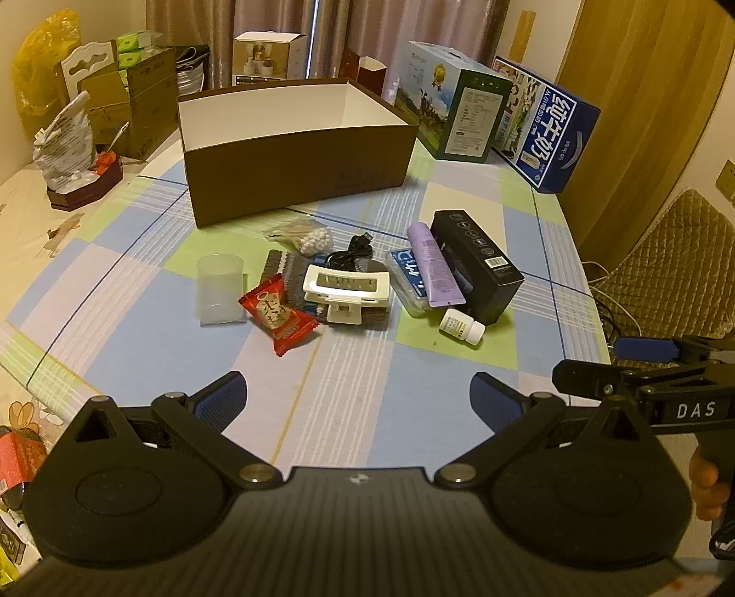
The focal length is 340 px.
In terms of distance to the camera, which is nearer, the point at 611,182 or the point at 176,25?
the point at 611,182

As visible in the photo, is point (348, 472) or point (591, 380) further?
point (591, 380)

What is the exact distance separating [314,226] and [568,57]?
698mm

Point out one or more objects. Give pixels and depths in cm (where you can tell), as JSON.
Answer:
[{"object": "green-blue box", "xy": [460, 106], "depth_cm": 55.0}, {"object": "open brown box", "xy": [299, 170], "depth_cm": 43.4}, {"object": "clear plastic cup", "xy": [219, 290]}, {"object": "purple tube", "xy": [434, 264], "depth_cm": 37.0}, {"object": "white clip", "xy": [347, 287], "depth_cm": 34.8}, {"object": "black cable", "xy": [352, 253]}]

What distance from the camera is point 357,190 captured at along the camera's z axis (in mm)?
512

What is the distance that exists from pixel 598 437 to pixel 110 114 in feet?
4.667

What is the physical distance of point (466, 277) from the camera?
14.24 inches

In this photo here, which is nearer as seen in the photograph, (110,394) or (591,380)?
(591,380)

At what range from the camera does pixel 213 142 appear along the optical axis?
1.830 feet

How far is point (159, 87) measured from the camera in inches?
40.02

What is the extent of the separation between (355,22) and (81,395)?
5.271 ft

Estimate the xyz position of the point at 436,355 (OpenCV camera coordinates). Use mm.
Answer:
(81, 67, 349)

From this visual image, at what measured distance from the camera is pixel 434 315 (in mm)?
384

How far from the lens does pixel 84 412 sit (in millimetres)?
68

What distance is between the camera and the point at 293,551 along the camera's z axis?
1.58 inches

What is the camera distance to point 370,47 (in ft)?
4.108

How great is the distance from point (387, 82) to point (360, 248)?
4.302 ft

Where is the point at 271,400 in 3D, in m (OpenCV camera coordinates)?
(-0.078, 0.098, 0.290)
